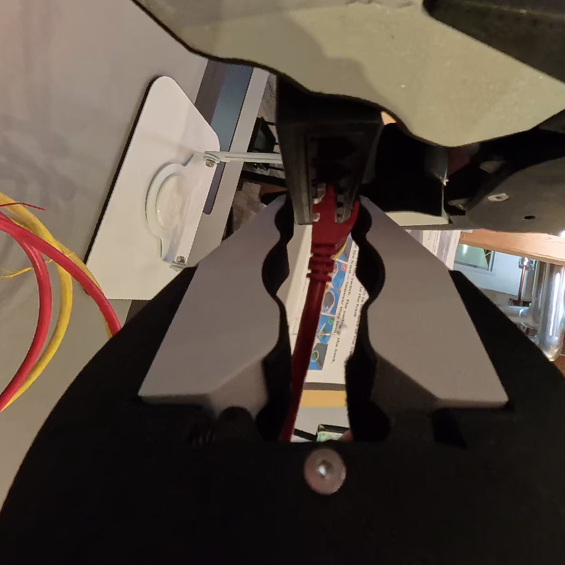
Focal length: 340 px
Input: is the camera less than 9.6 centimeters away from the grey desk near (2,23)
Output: No.
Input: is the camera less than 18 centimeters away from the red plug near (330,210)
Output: Yes.
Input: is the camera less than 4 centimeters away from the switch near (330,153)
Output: No.
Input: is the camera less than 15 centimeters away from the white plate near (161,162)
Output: No.
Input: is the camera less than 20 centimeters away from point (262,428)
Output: Yes.
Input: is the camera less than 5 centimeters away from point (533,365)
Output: No.
